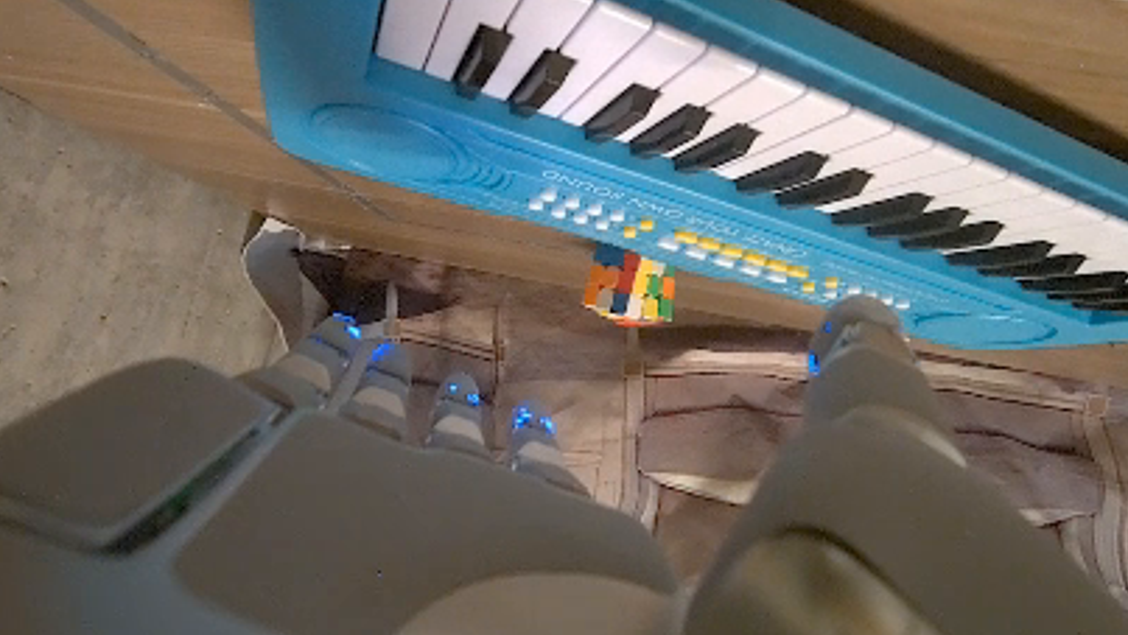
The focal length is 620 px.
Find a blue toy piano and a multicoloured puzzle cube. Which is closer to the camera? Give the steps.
Blue toy piano: pixel (513, 62), depth ≈ 18.6 cm
Multicoloured puzzle cube: pixel (633, 281), depth ≈ 51.9 cm
Comparison: 18.6 < 51.9
Closer: blue toy piano
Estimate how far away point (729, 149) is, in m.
0.21
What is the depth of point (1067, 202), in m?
0.21
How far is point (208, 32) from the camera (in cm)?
29.9
